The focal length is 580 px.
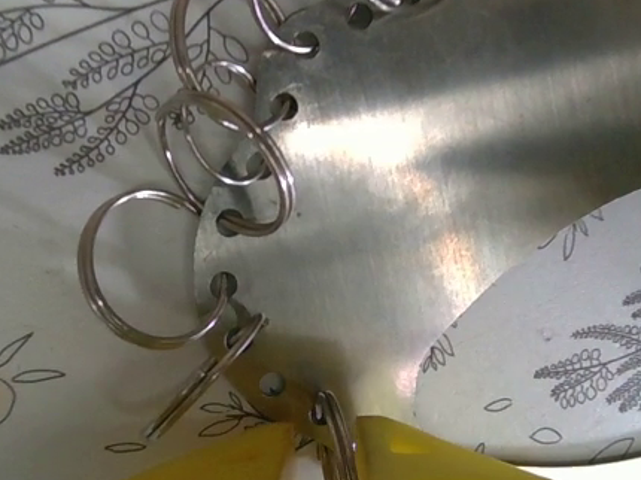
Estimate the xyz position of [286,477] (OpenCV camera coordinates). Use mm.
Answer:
(-5, 35, 85)

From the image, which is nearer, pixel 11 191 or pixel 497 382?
pixel 11 191

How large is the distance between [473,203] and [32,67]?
0.237ft

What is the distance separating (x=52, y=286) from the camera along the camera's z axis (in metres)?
0.085

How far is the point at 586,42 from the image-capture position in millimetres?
102

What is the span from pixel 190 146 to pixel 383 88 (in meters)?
0.033

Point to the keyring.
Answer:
(283, 163)

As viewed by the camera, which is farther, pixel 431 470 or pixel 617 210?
pixel 617 210

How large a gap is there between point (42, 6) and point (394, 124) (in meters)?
0.056

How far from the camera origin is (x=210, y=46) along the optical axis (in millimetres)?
88

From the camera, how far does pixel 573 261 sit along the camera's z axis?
0.106m

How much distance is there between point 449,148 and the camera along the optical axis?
98 mm

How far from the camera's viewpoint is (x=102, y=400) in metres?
0.088

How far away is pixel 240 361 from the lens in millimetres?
91

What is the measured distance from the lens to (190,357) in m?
0.090

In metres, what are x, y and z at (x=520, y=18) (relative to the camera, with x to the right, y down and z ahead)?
(0.034, -0.038, 0.099)

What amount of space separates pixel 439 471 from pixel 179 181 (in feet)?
0.179
